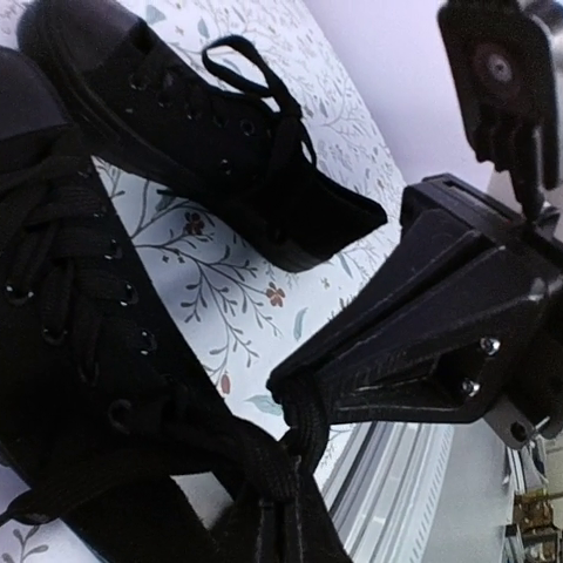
> Does the distance from the fingertips to the shoe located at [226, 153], in a straight line, come to more than 60mm?
Yep
> As seen in the picture, which way should the gripper move horizontally to make room between itself and the floral cloth located at [242, 311]?
right
> Does the shoe need to move down or up in the image so that it reaches the floral cloth located at [242, 311]?
down
